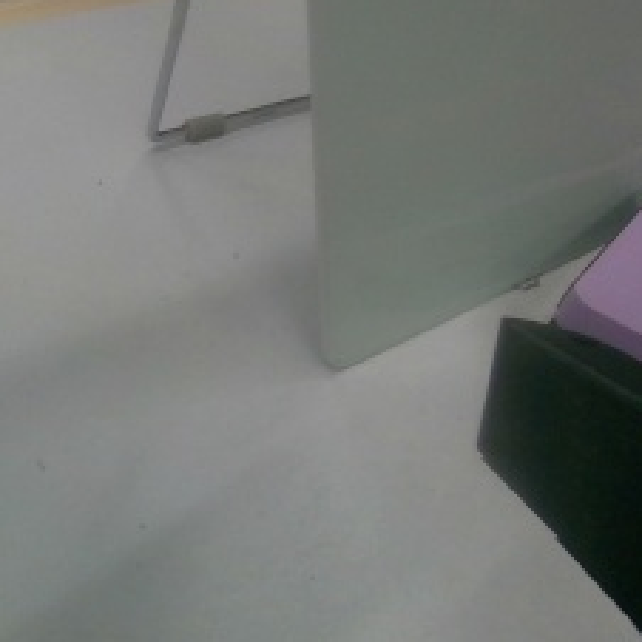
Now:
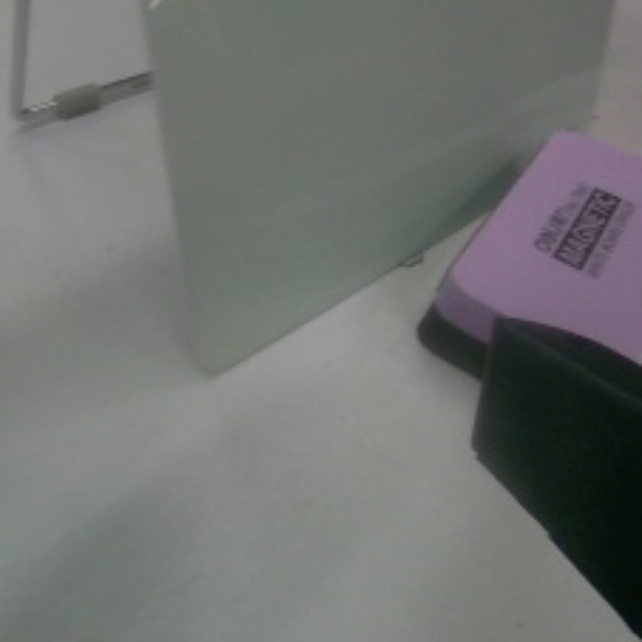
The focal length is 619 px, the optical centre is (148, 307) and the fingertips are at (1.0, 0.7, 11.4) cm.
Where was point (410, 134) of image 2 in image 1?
[534, 161]
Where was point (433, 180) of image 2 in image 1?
[553, 207]
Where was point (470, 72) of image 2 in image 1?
[595, 106]
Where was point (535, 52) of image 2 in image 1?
out of view
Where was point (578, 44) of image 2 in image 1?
out of view
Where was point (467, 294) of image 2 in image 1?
[592, 309]
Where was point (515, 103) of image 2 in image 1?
[638, 140]
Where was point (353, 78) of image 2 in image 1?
[486, 103]
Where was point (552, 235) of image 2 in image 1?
out of view
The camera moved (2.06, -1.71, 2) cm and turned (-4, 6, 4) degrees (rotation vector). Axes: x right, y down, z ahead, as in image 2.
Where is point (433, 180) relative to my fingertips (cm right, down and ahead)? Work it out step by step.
Match in image 1: (553, 207)
Lens distortion: small
Corrected for the turn = (553, 207) rotated by (4, -6, -4) degrees = (462, 145)
Shift in y = 145 - 180 = -35 px
Pixels from centre = 145 - 307 = -162 px
Depth = (focal length * move down - pixels from centre * move ahead) / shift = (619 * (-1.71) - (-162) * 2) / (-35) = (-1058.49 - (-324)) / (-35) = -734.49 / (-35) = 21.0 cm
Right of the camera = (x - centre x) * depth / focal length = (433 - 148) * 21.0 / 619 = 9.7 cm
Down from the camera = (y - centre y) * depth / focal length = (180 - 307) * 21.0 / 619 = -4.3 cm
From the fingertips = (right, down, depth) - fingertips = (9.7, -4.3, 21.0) - (1.0, 0.7, 11.4) = (8.7, -5.0, 9.6) cm
Would closing now pinch that exact spot? no
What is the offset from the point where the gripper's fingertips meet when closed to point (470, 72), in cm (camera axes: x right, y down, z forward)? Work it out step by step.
Match in image 1: (595, 106)
Lens distortion: small, but the point shifts too little to triangulate reliably
Depth: about 19.5 cm
Right of the camera = (x - centre x) * depth / focal length = (470 - 148) * 19.5 / 619 = 10.1 cm
Down from the camera = (y - centre y) * depth / focal length = (72 - 307) * 19.5 / 619 = -7.4 cm
From the fingertips = (right, down, depth) - fingertips = (10.1, -7.4, 19.5) - (1.0, 0.7, 11.4) = (9.1, -8.1, 8.1) cm
Would closing now pinch that exact spot? no
